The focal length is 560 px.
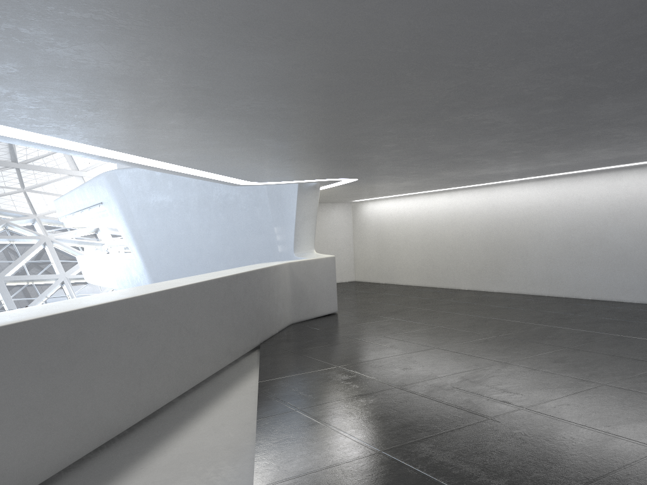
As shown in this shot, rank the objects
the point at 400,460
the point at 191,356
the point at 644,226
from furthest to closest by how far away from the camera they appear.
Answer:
the point at 644,226
the point at 191,356
the point at 400,460

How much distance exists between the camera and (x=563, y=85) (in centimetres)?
646

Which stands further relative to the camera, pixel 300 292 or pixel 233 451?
pixel 300 292

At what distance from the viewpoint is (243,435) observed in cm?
705

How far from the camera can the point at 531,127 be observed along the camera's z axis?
9055 mm

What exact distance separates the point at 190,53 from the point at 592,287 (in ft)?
52.1

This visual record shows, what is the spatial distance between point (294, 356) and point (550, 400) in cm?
504

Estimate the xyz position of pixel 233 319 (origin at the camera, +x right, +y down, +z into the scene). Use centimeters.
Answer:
(-177, 151, 1102)

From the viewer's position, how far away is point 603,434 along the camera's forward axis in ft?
20.6

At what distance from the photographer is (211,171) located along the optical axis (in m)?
11.3

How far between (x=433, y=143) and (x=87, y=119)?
6063 mm

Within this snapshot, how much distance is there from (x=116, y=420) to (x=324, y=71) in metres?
4.97

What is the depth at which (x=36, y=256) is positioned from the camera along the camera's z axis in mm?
48601

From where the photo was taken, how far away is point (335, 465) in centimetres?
577

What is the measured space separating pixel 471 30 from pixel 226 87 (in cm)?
236

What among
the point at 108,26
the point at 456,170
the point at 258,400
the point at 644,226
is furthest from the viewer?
the point at 644,226

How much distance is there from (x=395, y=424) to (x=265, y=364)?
13.5 ft

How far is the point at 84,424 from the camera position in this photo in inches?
253

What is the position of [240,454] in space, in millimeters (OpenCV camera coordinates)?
(-955, 2436, 6438)

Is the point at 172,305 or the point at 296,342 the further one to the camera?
the point at 296,342

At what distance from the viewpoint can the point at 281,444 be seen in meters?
6.43

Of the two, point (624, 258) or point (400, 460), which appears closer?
point (400, 460)

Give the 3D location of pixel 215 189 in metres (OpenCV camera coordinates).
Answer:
(-4.30, -2.12, 22.25)
